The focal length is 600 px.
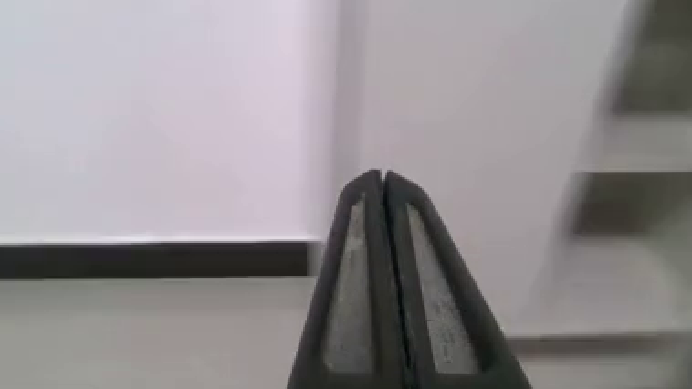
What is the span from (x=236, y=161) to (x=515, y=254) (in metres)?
0.379

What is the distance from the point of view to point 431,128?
19.96 inches

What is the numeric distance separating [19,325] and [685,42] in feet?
3.092

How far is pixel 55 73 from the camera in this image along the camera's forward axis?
0.698 m

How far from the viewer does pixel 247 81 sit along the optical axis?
72.5 centimetres

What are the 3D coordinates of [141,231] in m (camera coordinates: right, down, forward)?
(-0.291, 0.052, 0.831)

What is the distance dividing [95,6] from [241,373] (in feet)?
1.560

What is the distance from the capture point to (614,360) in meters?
0.810

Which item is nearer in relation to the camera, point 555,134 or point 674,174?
point 555,134

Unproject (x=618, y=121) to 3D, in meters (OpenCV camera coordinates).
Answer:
(0.317, -0.085, 0.703)

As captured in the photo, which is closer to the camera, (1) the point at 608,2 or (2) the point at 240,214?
(1) the point at 608,2

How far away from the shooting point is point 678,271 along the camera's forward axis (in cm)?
75.5

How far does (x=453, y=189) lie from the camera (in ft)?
1.797

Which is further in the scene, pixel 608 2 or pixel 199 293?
pixel 199 293

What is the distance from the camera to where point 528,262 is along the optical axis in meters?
0.616

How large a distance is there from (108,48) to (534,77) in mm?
479

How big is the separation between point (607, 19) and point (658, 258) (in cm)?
44.1

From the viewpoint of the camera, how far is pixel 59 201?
2.600 feet

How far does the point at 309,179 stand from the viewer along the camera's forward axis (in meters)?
0.810

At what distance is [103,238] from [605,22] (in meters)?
0.683

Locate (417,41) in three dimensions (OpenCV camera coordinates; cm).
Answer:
(5.3, -11.7, 46.0)
